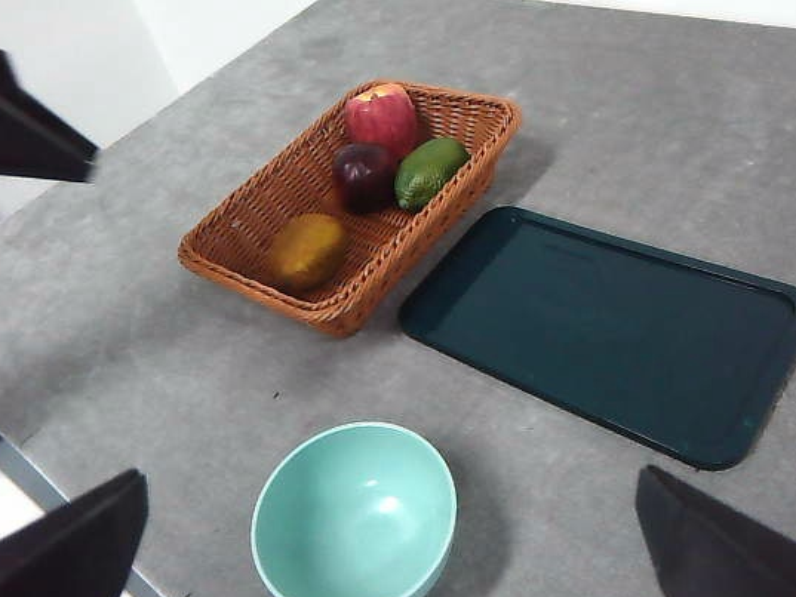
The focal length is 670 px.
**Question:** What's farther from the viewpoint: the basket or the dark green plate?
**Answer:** The basket.

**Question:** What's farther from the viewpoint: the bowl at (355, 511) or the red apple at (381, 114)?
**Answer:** The red apple.

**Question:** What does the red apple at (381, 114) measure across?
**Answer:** 6.6 cm.

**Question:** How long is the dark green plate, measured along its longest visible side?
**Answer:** 26.7 cm.

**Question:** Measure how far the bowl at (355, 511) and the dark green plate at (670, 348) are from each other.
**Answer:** 24.3 cm.

